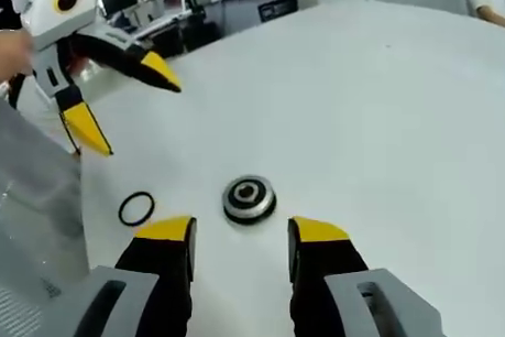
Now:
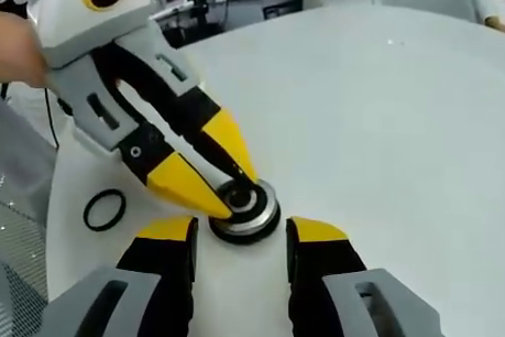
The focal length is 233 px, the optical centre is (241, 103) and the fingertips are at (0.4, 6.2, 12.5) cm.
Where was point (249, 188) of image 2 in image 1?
[250, 183]
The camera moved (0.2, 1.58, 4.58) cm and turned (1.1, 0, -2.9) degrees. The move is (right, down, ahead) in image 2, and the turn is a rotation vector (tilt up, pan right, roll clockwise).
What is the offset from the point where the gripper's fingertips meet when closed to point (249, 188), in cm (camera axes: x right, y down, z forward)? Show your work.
In image 1: (250, 183)
Lens distortion: small
With the camera's turn undone = (250, 183) rotated by (-1.1, 0, 2.9) degrees = (246, 188)
Shift in x = 246 − 249 = -3 px, too small to triangulate
Depth by eye ≈ 13.3 cm
Right of the camera ≈ 0.5 cm
Down from the camera ≈ 5.1 cm
From the fingertips = (right, down, depth) − fingertips = (0.5, 5.1, 13.3) − (0.4, 6.2, 12.5) = (0.1, -1.1, 0.8) cm
If I closed now, would that point be between the fingertips? maybe
